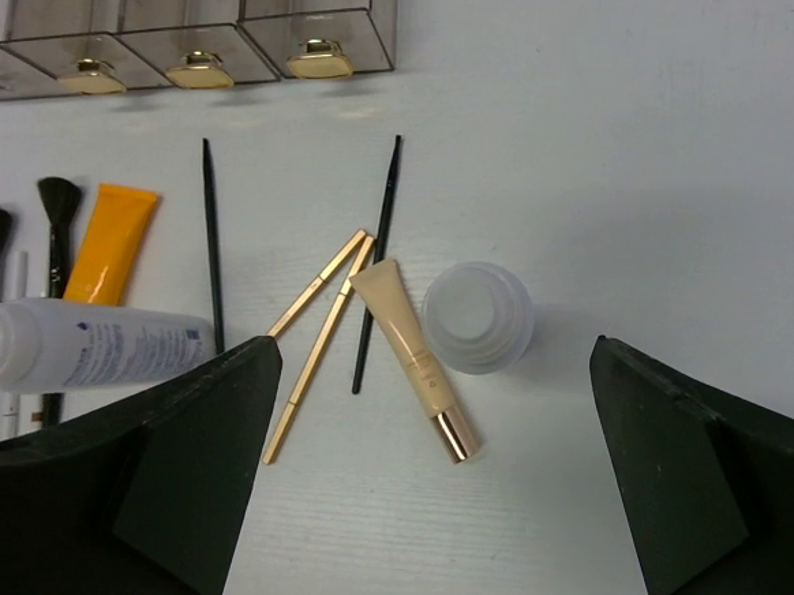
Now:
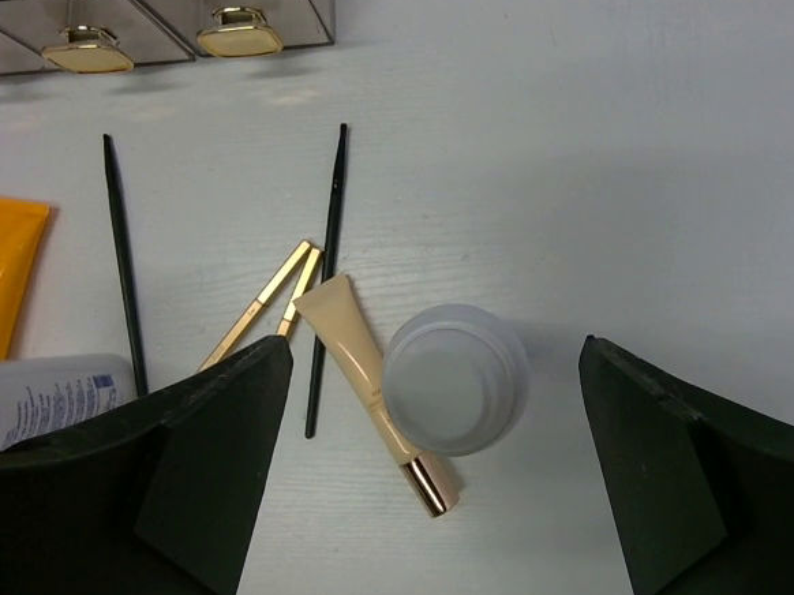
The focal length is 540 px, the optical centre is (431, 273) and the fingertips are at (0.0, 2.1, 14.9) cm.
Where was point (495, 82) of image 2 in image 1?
[527, 107]
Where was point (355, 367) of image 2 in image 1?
[396, 335]
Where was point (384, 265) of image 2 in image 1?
[425, 252]
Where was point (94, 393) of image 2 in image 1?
[186, 342]
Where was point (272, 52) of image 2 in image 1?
[344, 75]
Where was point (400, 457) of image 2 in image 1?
[430, 411]
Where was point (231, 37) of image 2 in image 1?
[313, 62]
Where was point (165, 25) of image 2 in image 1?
[262, 52]
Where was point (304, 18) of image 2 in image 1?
[371, 49]
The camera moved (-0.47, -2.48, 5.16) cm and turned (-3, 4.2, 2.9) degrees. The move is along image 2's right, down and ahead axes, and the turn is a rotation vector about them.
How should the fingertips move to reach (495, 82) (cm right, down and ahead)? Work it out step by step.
Same point in image 1: (527, 107)
Lens distortion: small, but there's too little parallax to triangulate reliably
Depth: about 28.1 cm
Right of the camera = (x - centre x) * depth / focal length = (495 - 431) * 28.1 / 540 = 3.3 cm
Down from the camera = (y - centre y) * depth / focal length = (82 - 273) * 28.1 / 540 = -9.9 cm
Offset = (right, down, depth) - fingertips = (3.3, -9.9, 28.1) - (0.0, 2.1, 14.9) = (3.3, -12.0, 13.2) cm
Would the fingertips close on that exact spot? no
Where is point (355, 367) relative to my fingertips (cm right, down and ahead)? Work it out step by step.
Same point in image 1: (396, 335)
Lens distortion: small
With the camera's turn undone = (396, 335) rotated by (3, -4.2, -2.9) degrees = (359, 310)
Shift in y = 310 - 367 = -57 px
Pixels from centre = 310 - 273 = 37 px
Depth = (focal length * move down - pixels from centre * move ahead) / shift = (540 * (-2.48) - 37 * 5.16) / (-57) = (-1339.2 - 190.92) / (-57) = -1530.12 / (-57) = 26.8 cm
Right of the camera = (x - centre x) * depth / focal length = (355 - 431) * 26.8 / 540 = -3.8 cm
Down from the camera = (y - centre y) * depth / focal length = (367 - 273) * 26.8 / 540 = 4.7 cm
Offset = (right, down, depth) - fingertips = (-3.8, 4.7, 26.8) - (0.0, 2.1, 14.9) = (-3.8, 2.6, 11.9) cm
Would the fingertips close on that exact spot? no
